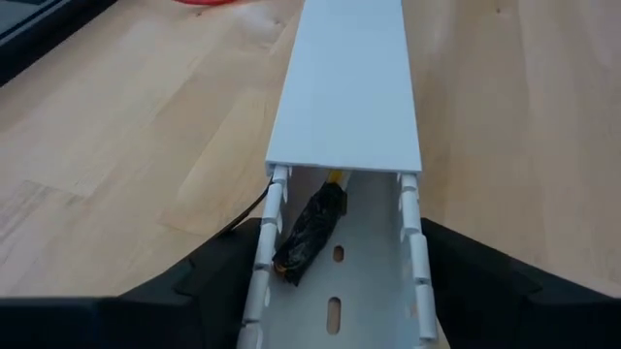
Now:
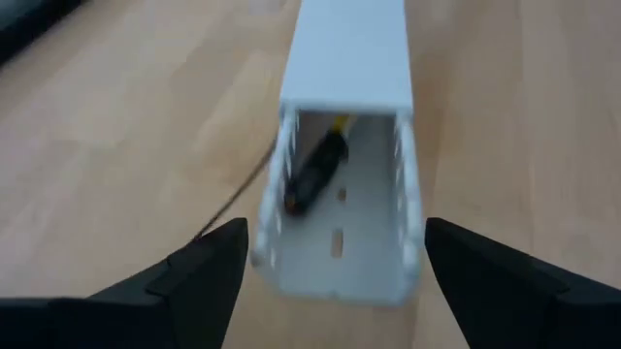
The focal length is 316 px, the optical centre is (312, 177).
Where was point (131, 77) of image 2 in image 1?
[116, 113]
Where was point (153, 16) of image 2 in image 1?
[143, 48]
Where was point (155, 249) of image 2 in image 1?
hidden
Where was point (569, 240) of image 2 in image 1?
hidden
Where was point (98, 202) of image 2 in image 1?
[68, 258]
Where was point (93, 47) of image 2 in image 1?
[78, 80]
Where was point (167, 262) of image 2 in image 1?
on the gripper
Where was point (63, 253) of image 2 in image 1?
hidden
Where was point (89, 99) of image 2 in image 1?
[69, 138]
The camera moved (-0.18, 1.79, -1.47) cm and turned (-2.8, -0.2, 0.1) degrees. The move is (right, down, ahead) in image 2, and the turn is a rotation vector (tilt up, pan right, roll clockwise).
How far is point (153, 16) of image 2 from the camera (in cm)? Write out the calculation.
Match in image 1: (143, 48)
Lens distortion: small
Without the rotation = (143, 48) rotated by (2.8, 0.2, -0.1) degrees = (141, 30)
Disparity in y = 30 - 16 = 14 px
Pixels from centre = 30 - 177 = -147 px
Depth = (focal length * move down - pixels from centre * move ahead) / disparity = (316 * 1.79 - (-147) * (-1.47)) / 14 = (565.64 - 216.09) / 14 = 349.55 / 14 = 25.0 cm
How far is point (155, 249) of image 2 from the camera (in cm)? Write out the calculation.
Match in image 1: hidden, so can't triangulate
Depth by eye ~ 14.6 cm
